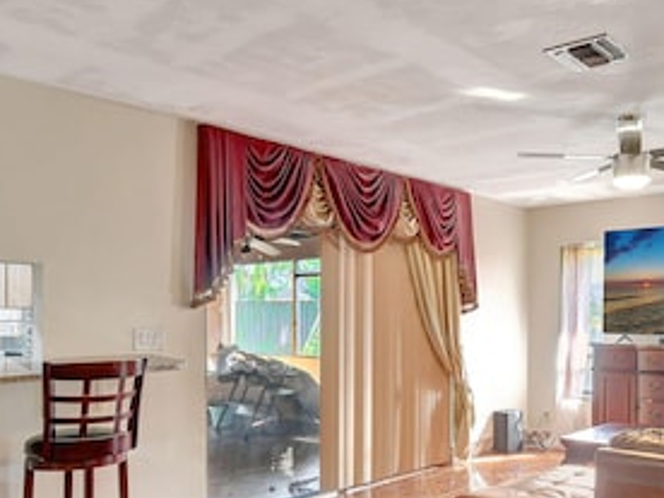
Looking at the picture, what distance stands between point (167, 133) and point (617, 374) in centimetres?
408

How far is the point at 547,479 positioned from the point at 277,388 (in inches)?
176

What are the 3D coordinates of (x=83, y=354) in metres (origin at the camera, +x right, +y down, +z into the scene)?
(-1.32, 0.60, 4.08)

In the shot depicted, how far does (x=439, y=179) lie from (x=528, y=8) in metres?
3.26

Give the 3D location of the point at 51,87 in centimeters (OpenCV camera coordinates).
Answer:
(-142, -83, 407)

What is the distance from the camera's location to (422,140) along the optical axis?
4708 millimetres

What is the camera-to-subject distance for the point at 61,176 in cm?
409

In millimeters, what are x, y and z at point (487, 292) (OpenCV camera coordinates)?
(1566, 435, 6739)

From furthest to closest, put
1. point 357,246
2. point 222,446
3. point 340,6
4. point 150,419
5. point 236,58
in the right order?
point 222,446, point 357,246, point 150,419, point 236,58, point 340,6

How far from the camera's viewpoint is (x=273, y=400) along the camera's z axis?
765cm

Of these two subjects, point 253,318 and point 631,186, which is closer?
point 631,186

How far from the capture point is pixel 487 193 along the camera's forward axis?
652 centimetres

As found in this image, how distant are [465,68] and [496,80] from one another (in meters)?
0.24

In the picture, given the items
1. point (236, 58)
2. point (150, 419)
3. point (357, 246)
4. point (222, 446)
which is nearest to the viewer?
point (236, 58)

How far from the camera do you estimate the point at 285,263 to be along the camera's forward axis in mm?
7696

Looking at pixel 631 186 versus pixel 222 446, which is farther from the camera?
pixel 222 446

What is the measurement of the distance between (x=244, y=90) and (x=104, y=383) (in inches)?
68.4

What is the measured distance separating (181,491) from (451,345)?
107 inches

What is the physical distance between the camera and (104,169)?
424cm

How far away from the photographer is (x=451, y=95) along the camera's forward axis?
3.76 m

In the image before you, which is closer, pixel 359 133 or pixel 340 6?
pixel 340 6

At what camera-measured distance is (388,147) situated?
494cm

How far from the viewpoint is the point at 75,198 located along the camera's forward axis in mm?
4127
